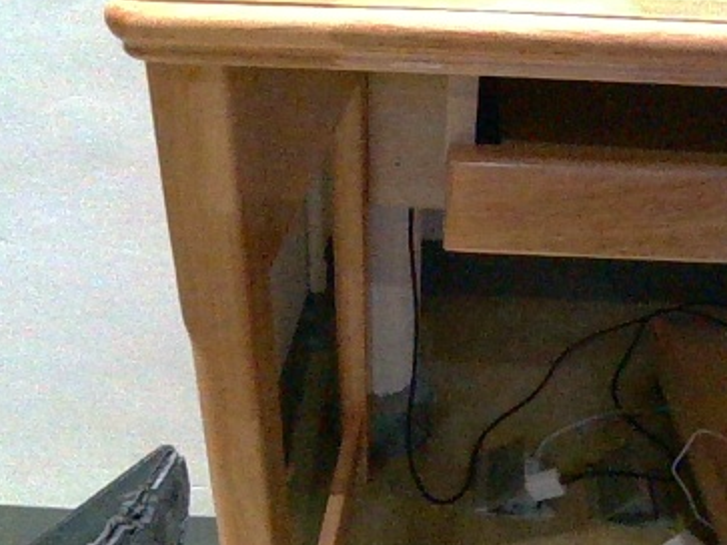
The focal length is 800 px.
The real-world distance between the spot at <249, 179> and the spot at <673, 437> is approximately 99 cm.
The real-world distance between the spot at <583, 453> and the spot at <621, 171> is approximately 89 cm.
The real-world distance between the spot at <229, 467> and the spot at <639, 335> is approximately 109 cm.
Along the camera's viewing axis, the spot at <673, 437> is 117 cm out.
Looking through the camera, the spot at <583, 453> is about 114 cm away.
